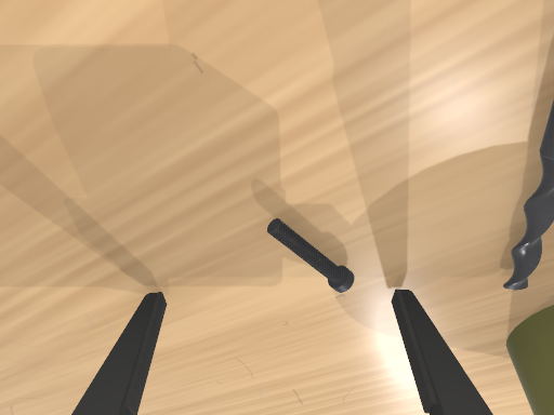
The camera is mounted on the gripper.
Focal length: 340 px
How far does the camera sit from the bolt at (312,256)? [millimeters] 97
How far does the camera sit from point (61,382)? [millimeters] 163
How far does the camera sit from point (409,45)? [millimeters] 67
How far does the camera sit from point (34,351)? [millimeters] 144
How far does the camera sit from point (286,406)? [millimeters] 181
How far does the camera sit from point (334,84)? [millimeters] 72
